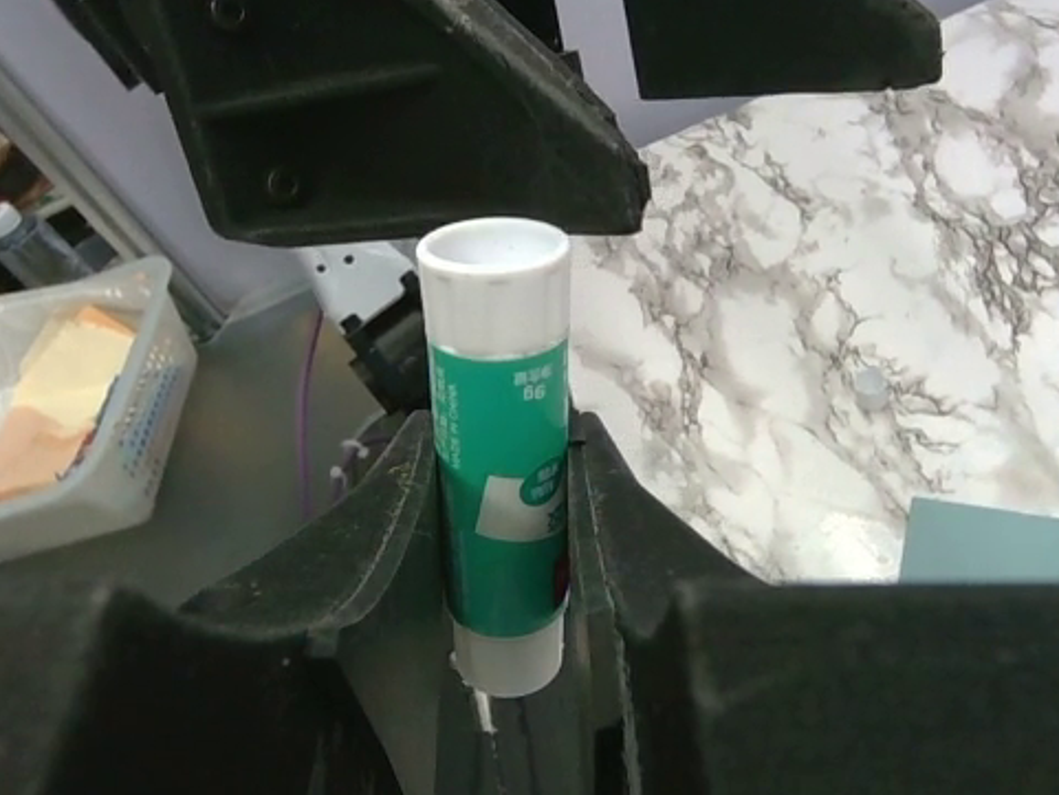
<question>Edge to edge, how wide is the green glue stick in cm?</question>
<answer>1.7 cm</answer>
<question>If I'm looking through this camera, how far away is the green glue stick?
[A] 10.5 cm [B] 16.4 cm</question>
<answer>A</answer>
